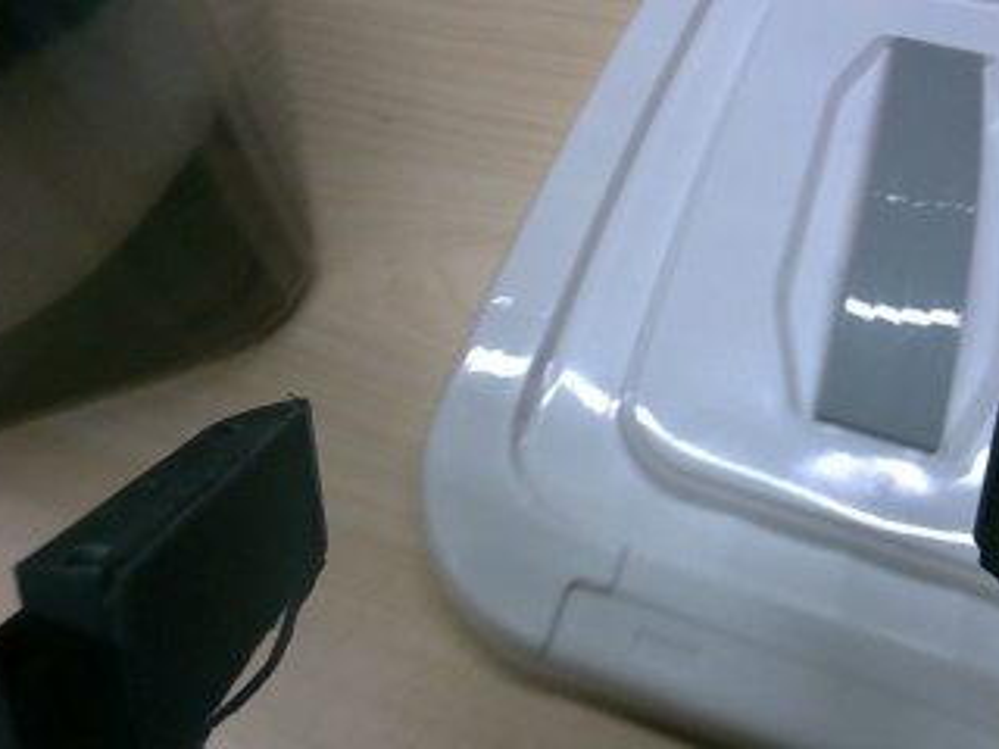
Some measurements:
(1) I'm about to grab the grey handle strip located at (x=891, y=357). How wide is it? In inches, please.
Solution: About 1in.
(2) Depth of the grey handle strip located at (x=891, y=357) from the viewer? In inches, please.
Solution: About 6in.
